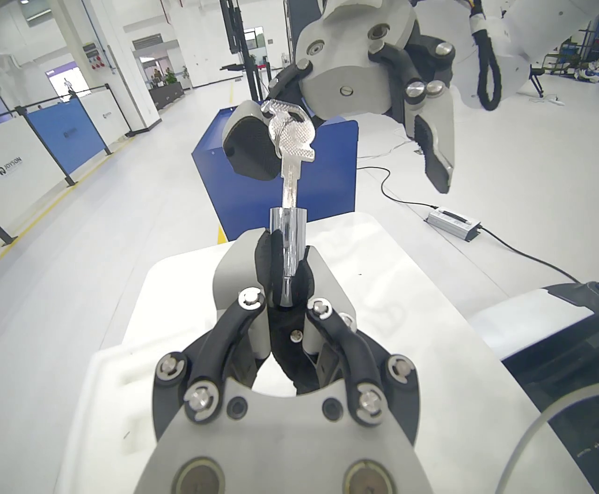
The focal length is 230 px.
### For this image, determine the depth of the key at (293, 140). I need it in millimeters.
Approx. 134 mm.

### Tell me the distance between the lock at (288, 233) and the surface at (99, 50). I need it in millimeters.
Approx. 6688 mm.

### What's the camera depth reading for the lock at (288, 233)? I need it in millimeters.
Approx. 114 mm.

### i need the depth for the surface at (287, 298)
I need it in millimeters.
Approx. 111 mm.

### Which has the larger distance to the camera, the surface at (99, 50) or the surface at (47, 366)?
The surface at (99, 50).

### Taking 200 mm as the threshold, is the surface at (278, 266) beyond it from the camera?
No.

### Which object lies further away from the lens, the surface at (83, 469) or the surface at (142, 136)?
The surface at (142, 136).

### what depth is the surface at (405, 98) at
I need it in millimeters.
Approx. 113 mm.

